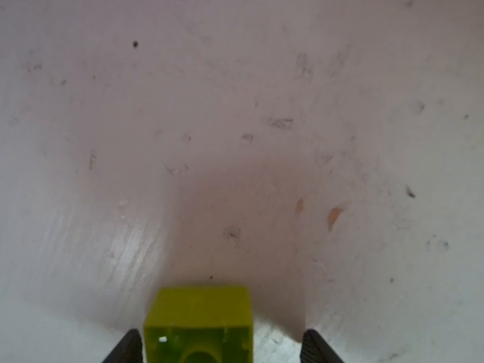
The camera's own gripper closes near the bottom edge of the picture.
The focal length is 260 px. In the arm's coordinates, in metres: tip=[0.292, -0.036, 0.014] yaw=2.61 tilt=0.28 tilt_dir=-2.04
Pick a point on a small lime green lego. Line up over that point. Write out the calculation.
Small lime green lego: at (200, 321)
Going straight down, the gripper lands at: (219, 349)
Gap right in the image ≈ -0.006 m
Gap up in the image ≈ 0.020 m
Image right, in the arm's axes = (cos(yaw), sin(yaw)) = (cos(2.61), sin(2.61)) = (-0.862, 0.507)
Image up, in the arm's axes = (-sin(yaw), cos(yaw)) = (-0.507, -0.862)
Move = gap right · image right + gap up · image up = -0.006 · (-0.862, 0.507) + 0.020 · (-0.507, -0.862) = (-0.005, -0.020) m
Goal = tip + move = (0.292, -0.036) + (-0.005, -0.020) = (0.287, -0.056) m
Distance to move = √((-0.005)² + (-0.020)²) = 0.021 m
Already lined up (within 0.02 m)? 0.021 ≥ 0.02, so no
